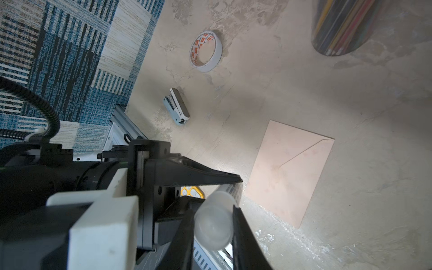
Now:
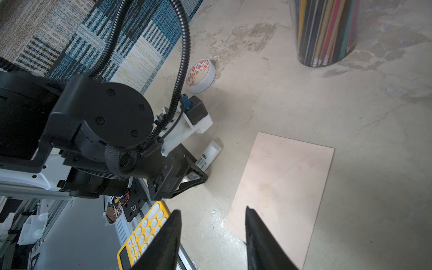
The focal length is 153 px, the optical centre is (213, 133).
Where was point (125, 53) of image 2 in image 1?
[110, 18]
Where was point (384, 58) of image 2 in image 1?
[394, 53]
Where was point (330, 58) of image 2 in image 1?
[344, 49]
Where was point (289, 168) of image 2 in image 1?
[296, 153]
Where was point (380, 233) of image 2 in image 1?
[357, 200]
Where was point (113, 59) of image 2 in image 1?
[98, 28]
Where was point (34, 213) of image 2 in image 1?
hidden
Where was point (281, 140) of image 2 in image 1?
[291, 129]
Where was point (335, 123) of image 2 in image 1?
[338, 117]
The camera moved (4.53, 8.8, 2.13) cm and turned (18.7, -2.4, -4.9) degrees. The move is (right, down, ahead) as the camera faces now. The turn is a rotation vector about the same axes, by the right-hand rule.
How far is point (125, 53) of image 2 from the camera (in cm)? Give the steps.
Match in image 1: (110, 18)
Lens distortion: small, but non-square pixels can throw off triangulation
Depth ≈ 58.5 cm
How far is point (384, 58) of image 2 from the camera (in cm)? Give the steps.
Match in image 1: (394, 53)
Lens distortion: small, but non-square pixels can throw off triangulation
Depth ≈ 21.5 cm
